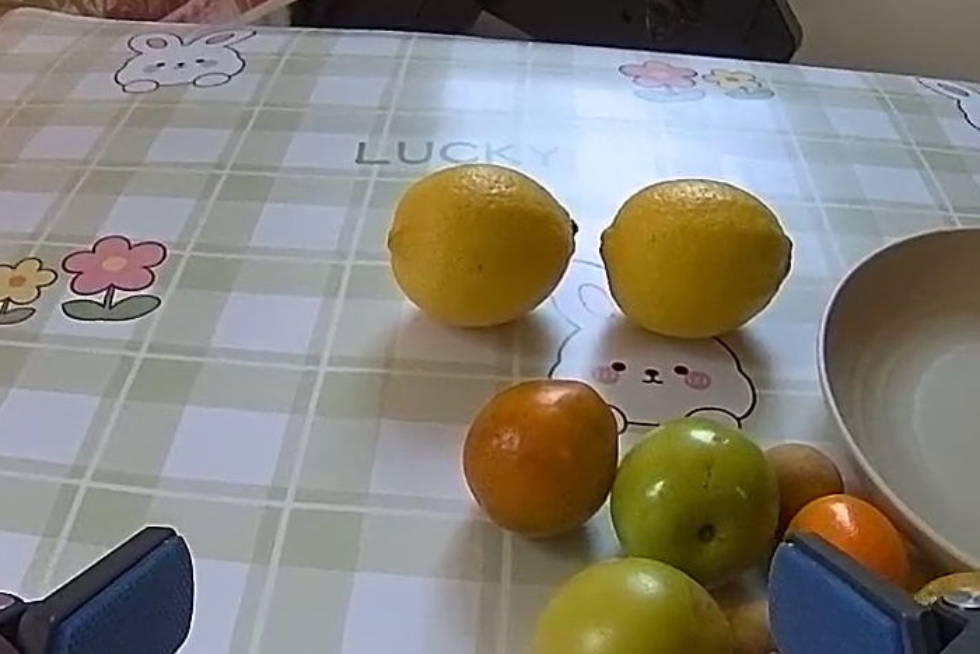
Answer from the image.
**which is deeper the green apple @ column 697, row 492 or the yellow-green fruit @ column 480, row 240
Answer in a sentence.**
The yellow-green fruit is the more distant one.

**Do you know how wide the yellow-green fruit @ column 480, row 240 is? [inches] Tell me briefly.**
About 2.2 inches.

